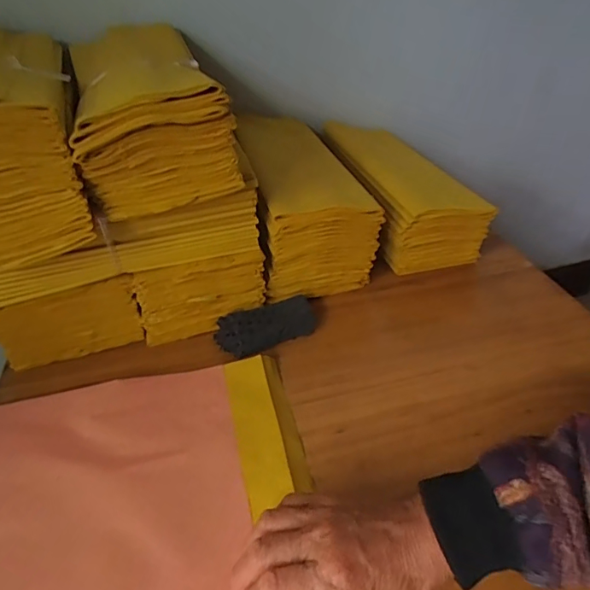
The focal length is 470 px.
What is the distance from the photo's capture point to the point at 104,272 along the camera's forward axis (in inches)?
19.49

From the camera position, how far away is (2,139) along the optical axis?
371mm

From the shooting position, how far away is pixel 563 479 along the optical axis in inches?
10.89

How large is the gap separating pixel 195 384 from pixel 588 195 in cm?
111.9

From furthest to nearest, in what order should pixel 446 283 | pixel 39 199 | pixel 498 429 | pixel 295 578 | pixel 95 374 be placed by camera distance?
pixel 446 283, pixel 95 374, pixel 498 429, pixel 39 199, pixel 295 578

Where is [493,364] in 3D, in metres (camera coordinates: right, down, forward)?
(0.211, 0.074, 0.505)

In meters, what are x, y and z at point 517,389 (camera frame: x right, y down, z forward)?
(0.223, 0.095, 0.475)

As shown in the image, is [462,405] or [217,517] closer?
[217,517]

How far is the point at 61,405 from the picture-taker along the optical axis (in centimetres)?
45.8

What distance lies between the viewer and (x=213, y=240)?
1.696 feet

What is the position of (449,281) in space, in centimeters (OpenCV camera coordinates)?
(20.4, -1.8, 62.6)

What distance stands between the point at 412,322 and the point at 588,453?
287 mm

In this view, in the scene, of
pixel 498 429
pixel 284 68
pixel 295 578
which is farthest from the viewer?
pixel 284 68

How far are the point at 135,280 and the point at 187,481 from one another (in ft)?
0.720

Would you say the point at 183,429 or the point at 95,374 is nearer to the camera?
the point at 183,429

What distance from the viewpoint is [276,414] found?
446 mm

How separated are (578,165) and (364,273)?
781mm

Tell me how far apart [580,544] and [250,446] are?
25.1 cm

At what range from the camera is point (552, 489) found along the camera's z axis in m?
0.275

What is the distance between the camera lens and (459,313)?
57.4cm

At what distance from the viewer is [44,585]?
33.2cm

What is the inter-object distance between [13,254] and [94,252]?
0.082 meters

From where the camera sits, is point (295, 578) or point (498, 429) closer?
point (295, 578)
